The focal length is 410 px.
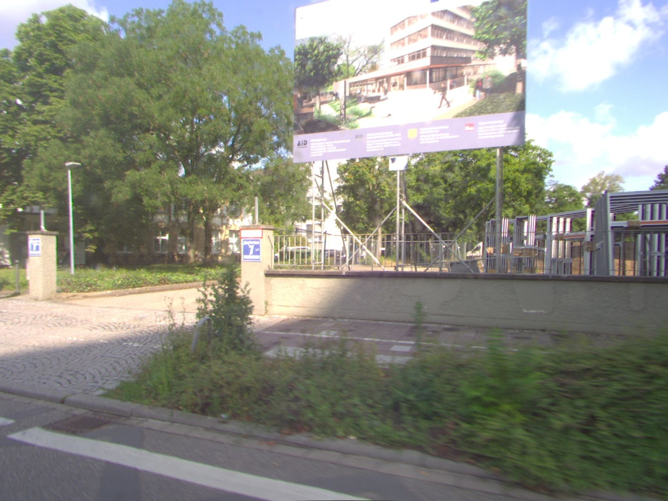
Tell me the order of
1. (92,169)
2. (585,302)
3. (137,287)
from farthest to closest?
1. (92,169)
2. (137,287)
3. (585,302)

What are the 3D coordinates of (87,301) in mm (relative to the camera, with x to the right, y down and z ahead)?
(-7361, 1471, 12399)

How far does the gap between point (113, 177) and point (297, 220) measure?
418 inches

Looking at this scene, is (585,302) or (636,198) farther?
(636,198)

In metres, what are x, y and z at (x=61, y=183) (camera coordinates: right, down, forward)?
(-13.53, -3.17, 20.78)

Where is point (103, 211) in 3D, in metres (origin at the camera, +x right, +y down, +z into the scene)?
(-11.72, -1.92, 21.19)

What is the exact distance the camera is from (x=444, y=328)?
782 centimetres

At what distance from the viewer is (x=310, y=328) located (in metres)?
8.08

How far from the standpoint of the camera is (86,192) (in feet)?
71.9

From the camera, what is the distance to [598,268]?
7.75 meters

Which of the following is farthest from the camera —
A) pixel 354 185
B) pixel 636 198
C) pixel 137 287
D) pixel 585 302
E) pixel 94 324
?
pixel 354 185

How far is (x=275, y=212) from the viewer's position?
923 inches

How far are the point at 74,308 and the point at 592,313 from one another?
1228 centimetres

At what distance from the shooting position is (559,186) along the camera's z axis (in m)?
77.1

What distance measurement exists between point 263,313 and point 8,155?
23.3m

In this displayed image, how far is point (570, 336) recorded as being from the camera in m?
6.92

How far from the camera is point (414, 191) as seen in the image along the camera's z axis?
145ft

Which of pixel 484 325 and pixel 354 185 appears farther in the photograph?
pixel 354 185

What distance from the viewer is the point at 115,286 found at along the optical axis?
13.8 metres

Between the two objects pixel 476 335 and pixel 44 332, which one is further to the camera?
pixel 44 332

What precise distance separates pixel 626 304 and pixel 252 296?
7.27m

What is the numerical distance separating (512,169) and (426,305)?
84.8 feet

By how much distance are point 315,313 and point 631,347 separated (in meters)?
5.72
